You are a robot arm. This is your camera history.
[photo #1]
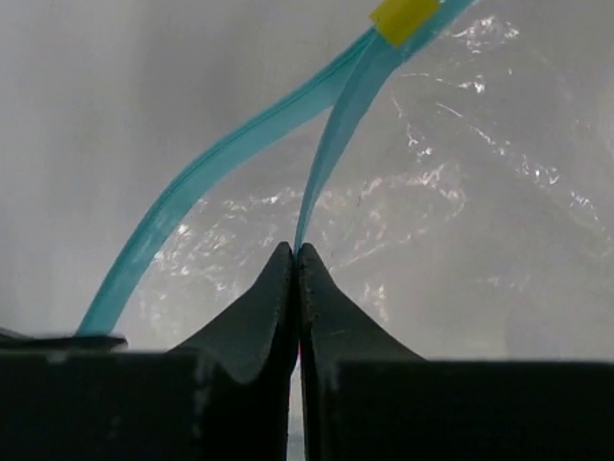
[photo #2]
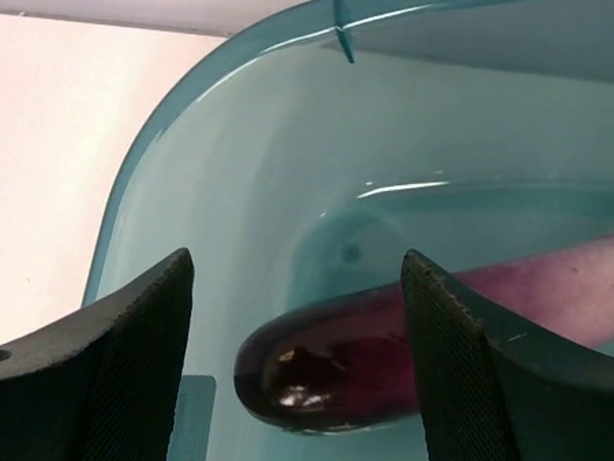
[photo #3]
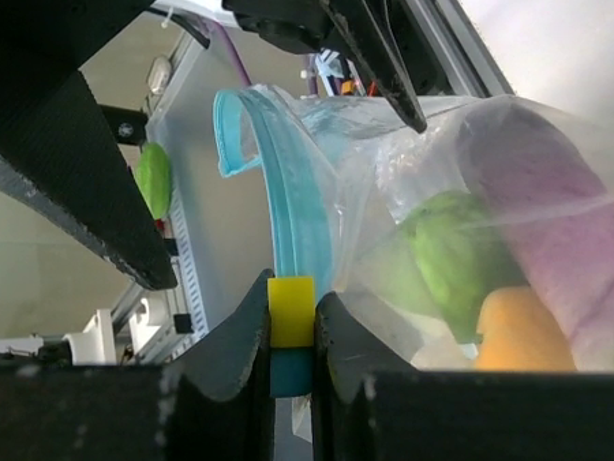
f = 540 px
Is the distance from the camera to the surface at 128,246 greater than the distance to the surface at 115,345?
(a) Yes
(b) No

b

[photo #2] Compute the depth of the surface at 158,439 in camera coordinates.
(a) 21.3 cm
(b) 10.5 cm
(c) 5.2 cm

b

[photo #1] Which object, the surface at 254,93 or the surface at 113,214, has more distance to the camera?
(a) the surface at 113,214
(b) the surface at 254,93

a

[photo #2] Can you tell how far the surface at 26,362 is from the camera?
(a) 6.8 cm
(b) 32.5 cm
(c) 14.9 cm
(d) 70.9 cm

a

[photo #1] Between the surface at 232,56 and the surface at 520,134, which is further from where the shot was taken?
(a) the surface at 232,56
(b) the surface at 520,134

a

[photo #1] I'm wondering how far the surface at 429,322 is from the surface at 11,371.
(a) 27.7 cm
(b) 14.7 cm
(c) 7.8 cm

a

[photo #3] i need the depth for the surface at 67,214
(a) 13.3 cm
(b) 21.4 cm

a

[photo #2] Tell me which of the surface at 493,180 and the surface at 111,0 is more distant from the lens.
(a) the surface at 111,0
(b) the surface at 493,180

a

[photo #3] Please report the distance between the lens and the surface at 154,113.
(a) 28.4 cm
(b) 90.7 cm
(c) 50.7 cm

b

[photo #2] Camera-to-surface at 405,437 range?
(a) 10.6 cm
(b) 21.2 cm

b

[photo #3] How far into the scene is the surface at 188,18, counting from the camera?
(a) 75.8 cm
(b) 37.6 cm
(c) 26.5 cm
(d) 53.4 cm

a

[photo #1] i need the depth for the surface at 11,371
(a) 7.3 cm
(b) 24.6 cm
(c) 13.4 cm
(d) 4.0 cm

d

